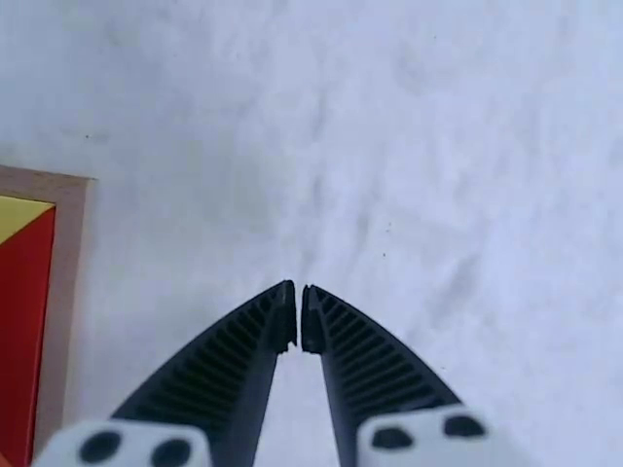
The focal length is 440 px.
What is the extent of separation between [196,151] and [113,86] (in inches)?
1.47

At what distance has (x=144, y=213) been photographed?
163mm

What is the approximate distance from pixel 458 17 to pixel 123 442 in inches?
6.77

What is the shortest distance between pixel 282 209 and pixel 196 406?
0.092m

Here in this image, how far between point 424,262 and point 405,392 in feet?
0.293

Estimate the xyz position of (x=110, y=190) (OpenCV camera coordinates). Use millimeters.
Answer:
(-78, -16, 161)

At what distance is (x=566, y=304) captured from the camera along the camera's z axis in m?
0.174

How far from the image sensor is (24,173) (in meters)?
0.153

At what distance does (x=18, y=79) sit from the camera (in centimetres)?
15.8

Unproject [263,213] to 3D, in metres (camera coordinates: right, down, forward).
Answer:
(-0.022, -0.008, 0.166)

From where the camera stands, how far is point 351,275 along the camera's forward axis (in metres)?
0.169

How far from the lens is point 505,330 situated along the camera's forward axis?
173 millimetres

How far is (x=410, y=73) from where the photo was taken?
16.7 centimetres

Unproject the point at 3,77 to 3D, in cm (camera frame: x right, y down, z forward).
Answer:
(-11.5, -5.6, 15.7)

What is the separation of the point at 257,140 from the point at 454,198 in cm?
7.8

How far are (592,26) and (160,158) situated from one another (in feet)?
0.568

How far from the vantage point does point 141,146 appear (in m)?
0.162

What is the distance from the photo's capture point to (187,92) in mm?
162
